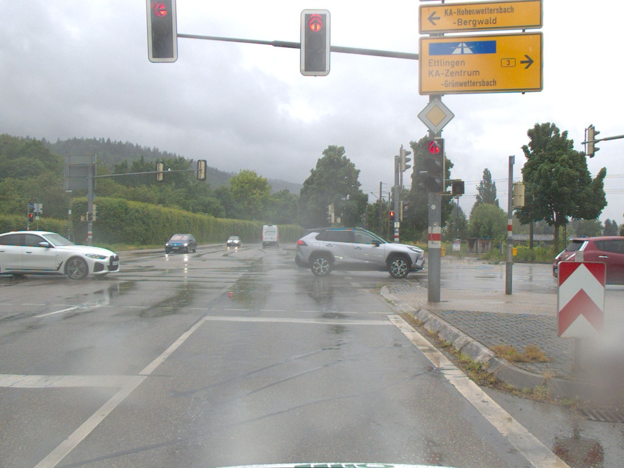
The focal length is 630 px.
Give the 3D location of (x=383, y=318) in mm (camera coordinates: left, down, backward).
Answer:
(-1291, 1455, -11417)

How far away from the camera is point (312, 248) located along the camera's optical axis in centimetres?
2203

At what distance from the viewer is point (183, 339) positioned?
8.98 m

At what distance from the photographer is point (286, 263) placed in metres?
22.1

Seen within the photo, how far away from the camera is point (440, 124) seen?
13.8 metres

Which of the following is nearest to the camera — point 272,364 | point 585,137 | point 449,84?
point 272,364

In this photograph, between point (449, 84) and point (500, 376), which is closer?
point (500, 376)

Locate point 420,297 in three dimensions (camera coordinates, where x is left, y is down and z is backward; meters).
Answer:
(-2.56, 1.43, -14.86)

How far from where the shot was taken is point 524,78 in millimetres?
13405

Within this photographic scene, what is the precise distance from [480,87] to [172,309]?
7836 millimetres

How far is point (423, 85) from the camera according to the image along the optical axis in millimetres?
13738

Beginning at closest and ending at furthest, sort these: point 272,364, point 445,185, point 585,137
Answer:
point 272,364 → point 585,137 → point 445,185

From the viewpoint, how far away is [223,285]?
60.5ft

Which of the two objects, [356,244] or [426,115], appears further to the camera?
[356,244]

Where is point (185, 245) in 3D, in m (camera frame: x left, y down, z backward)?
(9.98, 0.88, -49.72)

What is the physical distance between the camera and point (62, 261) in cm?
1948

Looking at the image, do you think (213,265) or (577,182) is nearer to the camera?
(213,265)

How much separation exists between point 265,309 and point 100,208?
45.1 meters

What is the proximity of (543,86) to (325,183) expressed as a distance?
46.4 m

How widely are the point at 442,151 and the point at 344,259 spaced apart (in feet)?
105

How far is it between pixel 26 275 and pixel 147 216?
1596 inches

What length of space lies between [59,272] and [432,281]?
15.5 meters

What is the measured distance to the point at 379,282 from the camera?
19.6 metres
